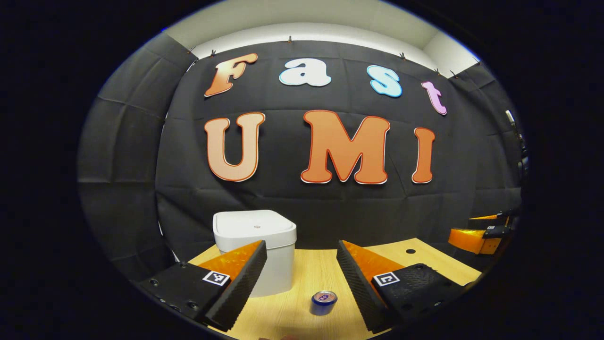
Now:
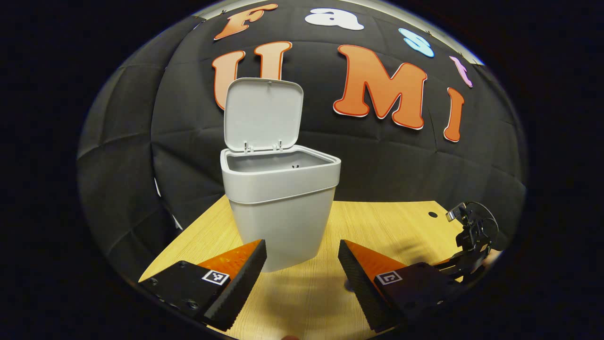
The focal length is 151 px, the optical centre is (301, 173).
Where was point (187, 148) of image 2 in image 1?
[187, 201]
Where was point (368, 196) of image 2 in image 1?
hidden
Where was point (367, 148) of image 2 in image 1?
[334, 207]
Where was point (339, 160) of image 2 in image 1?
[295, 227]
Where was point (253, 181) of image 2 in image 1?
[231, 243]
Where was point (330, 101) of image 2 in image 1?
[298, 172]
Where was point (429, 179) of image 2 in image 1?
[403, 222]
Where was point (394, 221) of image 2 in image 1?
hidden
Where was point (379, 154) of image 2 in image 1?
[346, 211]
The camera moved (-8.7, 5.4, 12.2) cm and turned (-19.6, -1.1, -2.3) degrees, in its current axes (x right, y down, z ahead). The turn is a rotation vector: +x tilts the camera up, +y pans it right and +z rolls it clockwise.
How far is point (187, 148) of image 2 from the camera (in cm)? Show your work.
Match in image 1: (187, 201)
Lens distortion: too large to triangulate
Depth by eye ~ 51.5 cm
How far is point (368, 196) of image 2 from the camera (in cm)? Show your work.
Match in image 1: hidden, so can't triangulate
Depth by eye ~ 60.2 cm
